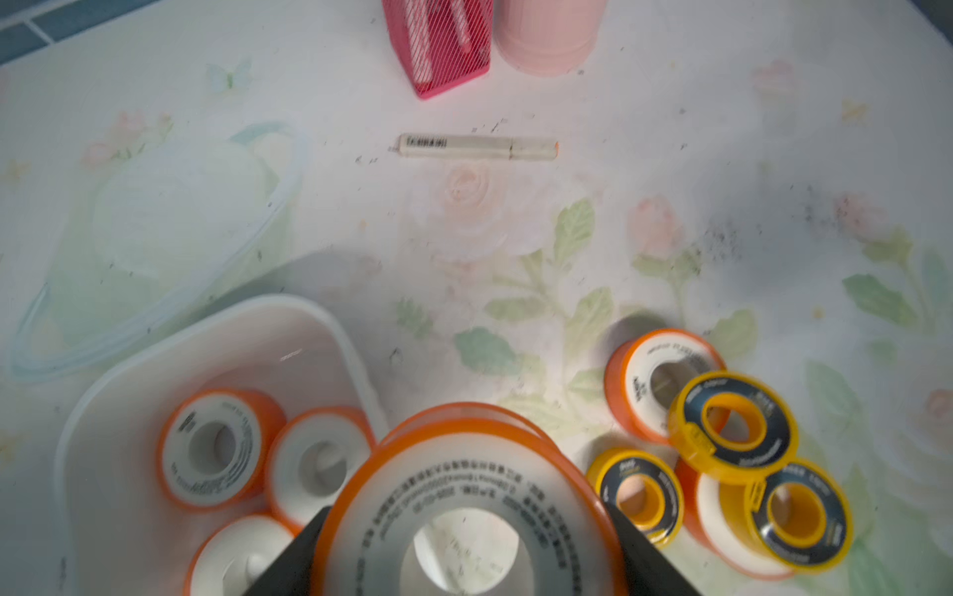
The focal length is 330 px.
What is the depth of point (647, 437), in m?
0.216
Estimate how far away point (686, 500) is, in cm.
20.6
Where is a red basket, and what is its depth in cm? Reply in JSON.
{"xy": [438, 30], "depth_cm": 24.8}
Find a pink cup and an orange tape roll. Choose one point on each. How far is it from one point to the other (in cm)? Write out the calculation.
Pink cup: pixel (547, 32), depth ~ 25.5 cm
Orange tape roll: pixel (216, 437), depth ~ 22.4 cm
Offset across the image ~ 36.1 cm
Depth offset = 25.5 - 22.4 = 3.1 cm
Straight-line distance = sqrt(offset across the image**2 + depth offset**2) = sqrt(36.1**2 + 3.1**2) = 36.2 cm
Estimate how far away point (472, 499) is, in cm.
6.9
